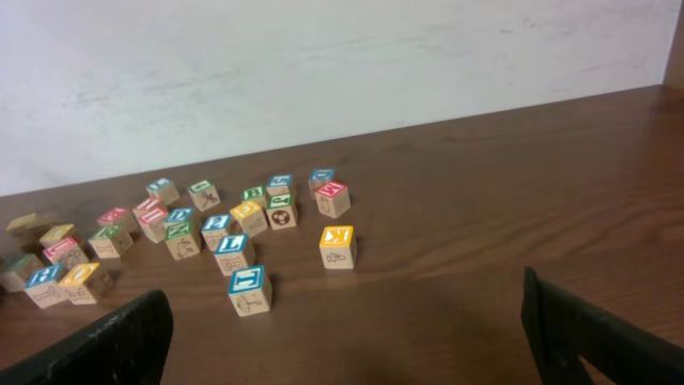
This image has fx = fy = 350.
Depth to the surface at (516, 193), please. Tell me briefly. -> That's 401 millimetres.
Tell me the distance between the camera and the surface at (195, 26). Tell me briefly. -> The camera is 525 millimetres from the surface at (195, 26).
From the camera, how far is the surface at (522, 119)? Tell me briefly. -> 567 millimetres, roughly.
